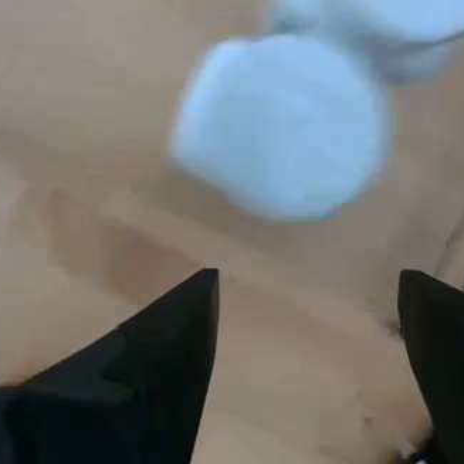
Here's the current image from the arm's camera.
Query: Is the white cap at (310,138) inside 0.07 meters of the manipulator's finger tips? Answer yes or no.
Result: Yes.
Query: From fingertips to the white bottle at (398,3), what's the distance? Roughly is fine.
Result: Approx. 0.07 meters.
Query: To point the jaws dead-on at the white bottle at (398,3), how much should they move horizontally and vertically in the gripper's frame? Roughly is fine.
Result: 0.02 meters to the right, 0.06 meters up.
